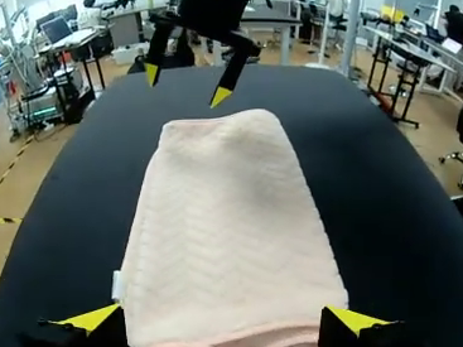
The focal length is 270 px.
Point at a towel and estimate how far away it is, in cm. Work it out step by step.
Position in the image: (234, 237)
Opposite edges: (121, 268), (322, 221)
Size in the image = sqrt((322 - 121)**2 + (268 - 221)**2) = 206 px
Real size ~ 21.6 cm
Distance = focal length * real size / size in the image = 270 * 21.6 / 206 = 28.3 cm
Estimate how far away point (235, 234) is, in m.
0.28
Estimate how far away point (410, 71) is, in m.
1.55
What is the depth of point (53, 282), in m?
0.25
